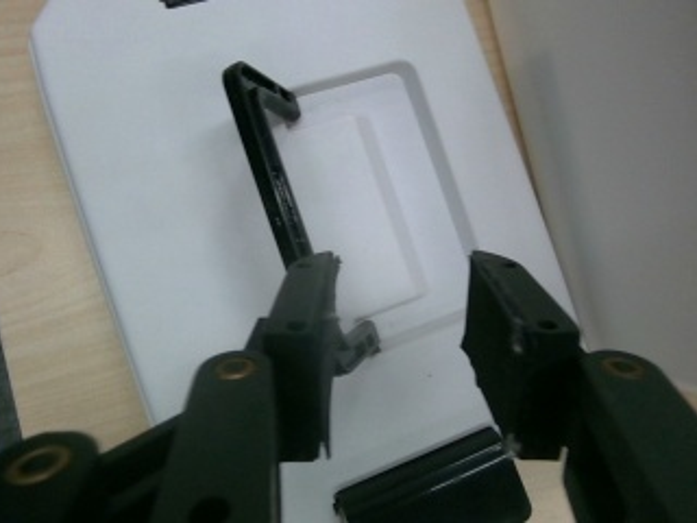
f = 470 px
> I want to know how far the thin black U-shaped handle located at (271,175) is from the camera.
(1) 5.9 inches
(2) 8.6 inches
(1)
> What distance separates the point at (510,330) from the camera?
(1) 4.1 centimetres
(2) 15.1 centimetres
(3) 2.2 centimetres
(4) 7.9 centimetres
(4)
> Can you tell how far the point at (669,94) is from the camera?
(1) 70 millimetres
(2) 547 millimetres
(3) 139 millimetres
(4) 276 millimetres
(3)
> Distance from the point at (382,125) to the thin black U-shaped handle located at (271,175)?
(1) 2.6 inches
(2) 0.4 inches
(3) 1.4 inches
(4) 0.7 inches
(1)
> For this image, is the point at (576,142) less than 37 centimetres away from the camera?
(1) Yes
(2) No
(1)
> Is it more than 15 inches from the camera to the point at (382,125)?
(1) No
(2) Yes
(1)
